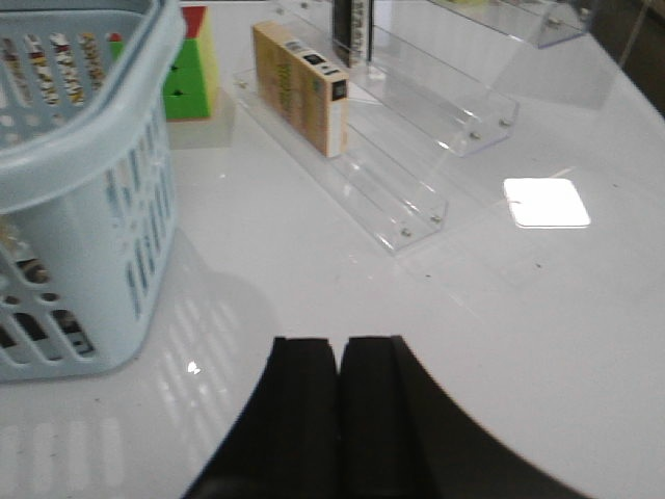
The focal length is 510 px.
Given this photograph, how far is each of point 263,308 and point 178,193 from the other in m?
0.164

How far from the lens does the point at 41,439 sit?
30.5cm

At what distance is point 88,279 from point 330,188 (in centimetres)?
25.4

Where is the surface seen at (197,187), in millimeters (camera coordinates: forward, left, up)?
(481, 123, 47)

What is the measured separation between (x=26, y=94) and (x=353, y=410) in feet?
1.302

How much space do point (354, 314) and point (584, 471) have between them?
166mm

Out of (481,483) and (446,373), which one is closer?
(481,483)

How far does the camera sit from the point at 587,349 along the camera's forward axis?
1.137 ft

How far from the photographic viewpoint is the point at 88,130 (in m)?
0.207

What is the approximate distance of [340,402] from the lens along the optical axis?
0.093 metres

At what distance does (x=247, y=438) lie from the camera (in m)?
0.078

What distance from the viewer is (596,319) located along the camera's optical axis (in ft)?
1.198

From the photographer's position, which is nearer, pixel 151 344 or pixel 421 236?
pixel 151 344

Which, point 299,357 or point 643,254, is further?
point 643,254

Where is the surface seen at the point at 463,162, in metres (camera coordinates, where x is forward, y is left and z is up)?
(0.506, -0.133, 0.074)

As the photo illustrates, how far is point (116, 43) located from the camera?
361 mm

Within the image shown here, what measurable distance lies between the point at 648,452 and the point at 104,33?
434mm

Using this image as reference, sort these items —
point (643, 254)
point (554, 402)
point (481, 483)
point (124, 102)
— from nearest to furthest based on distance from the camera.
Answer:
point (481, 483), point (124, 102), point (554, 402), point (643, 254)

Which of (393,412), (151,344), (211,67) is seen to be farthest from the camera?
(211,67)

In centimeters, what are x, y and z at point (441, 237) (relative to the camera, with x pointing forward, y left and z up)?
(42.8, -9.3, 0.0)

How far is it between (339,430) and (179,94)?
520 mm

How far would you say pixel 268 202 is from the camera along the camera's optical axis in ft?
1.524

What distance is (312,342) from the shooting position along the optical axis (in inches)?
4.18
